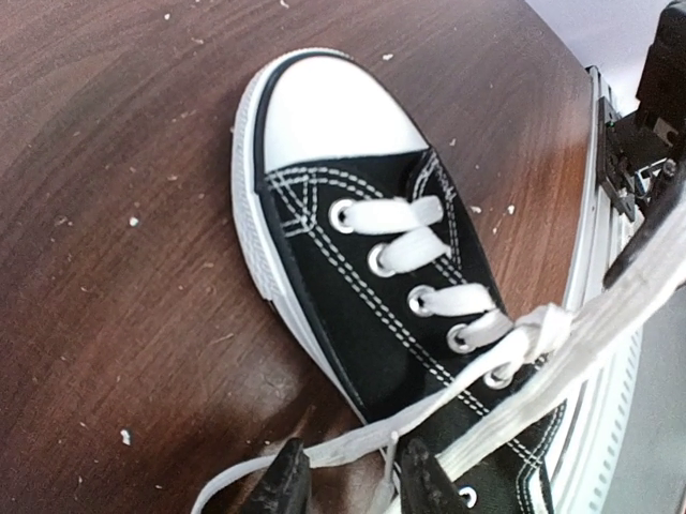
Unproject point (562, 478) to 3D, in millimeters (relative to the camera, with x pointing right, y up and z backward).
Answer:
(129, -129, -170)

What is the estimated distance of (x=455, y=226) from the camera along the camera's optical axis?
0.133 meters

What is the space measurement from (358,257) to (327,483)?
3.31 inches

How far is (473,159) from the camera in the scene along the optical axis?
0.644 feet

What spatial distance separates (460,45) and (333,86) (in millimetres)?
182

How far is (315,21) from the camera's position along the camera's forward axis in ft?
0.559

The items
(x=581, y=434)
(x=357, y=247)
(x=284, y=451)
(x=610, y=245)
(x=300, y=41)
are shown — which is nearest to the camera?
(x=284, y=451)

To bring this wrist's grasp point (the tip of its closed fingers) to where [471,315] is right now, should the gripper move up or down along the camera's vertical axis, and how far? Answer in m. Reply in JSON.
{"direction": "up", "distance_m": 0.039}

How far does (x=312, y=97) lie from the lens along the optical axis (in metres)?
0.108

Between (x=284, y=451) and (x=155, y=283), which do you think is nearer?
(x=284, y=451)

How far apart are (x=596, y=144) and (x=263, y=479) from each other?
0.410m

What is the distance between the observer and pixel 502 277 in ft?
0.599

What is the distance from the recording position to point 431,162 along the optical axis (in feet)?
0.416

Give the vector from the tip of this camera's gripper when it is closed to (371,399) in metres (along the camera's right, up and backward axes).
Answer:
(0.005, 0.014, -0.009)

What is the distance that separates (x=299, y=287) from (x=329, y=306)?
10 millimetres

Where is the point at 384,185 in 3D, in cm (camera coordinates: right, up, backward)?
(1.0, 2.6, -11.2)

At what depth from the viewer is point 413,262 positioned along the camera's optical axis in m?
0.101

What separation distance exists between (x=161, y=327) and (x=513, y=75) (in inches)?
12.24

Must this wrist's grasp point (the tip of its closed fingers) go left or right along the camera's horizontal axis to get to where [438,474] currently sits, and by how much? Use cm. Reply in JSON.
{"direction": "right", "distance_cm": 1.8}

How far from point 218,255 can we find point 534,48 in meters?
0.385

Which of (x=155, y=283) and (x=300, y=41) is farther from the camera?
(x=300, y=41)

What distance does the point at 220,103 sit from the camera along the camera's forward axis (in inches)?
5.27

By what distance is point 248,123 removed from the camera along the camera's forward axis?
4.15 inches

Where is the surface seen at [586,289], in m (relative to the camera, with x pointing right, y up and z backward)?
(0.170, -0.016, -0.225)

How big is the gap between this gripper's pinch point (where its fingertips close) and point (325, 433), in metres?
0.031

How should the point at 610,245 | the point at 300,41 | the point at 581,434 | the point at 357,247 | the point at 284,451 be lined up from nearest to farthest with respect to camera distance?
the point at 284,451, the point at 357,247, the point at 300,41, the point at 581,434, the point at 610,245

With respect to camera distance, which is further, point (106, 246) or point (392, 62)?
point (392, 62)
